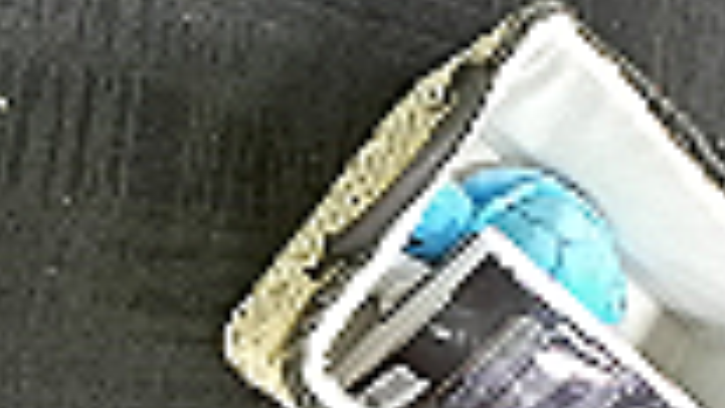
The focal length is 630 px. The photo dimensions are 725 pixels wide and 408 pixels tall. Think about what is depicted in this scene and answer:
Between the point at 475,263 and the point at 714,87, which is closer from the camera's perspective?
the point at 475,263

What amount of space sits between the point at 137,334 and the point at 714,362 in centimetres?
48.6

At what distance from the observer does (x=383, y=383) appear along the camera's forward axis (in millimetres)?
413

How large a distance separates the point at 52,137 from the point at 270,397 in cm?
23.2

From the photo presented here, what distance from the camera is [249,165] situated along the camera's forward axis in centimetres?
48.8

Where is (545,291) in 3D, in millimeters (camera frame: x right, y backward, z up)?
(118, -393, -56)

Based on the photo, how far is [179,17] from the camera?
48.9 centimetres

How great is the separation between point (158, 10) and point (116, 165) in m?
0.118

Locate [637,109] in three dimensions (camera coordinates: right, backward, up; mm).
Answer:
(178, -399, 62)

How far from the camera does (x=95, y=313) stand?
17.25 inches

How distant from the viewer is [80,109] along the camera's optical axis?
1.498 feet

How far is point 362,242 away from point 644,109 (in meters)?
0.215

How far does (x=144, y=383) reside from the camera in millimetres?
440

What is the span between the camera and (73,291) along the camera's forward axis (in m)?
0.436

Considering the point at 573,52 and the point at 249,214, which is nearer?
the point at 573,52

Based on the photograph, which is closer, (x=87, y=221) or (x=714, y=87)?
(x=87, y=221)

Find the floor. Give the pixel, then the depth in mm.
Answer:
(59, 235), 439 mm

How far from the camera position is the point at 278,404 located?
0.465 metres
